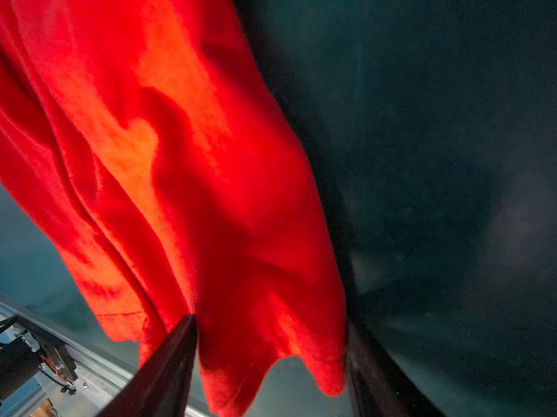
Length of the straight line joining pixel column 164, row 95 and pixel column 97, row 383 (mm)?
Answer: 391 millimetres.
What's the camera's distance to pixel column 490, row 259 (mm)?
Answer: 70 millimetres.
Which of pixel column 52, row 313 and pixel column 164, row 95 is at the front, depth-wise?
Answer: Pixel column 164, row 95.
Depth comparison between pixel column 97, row 383 and pixel column 109, row 78: which is farther?
Answer: Pixel column 97, row 383.
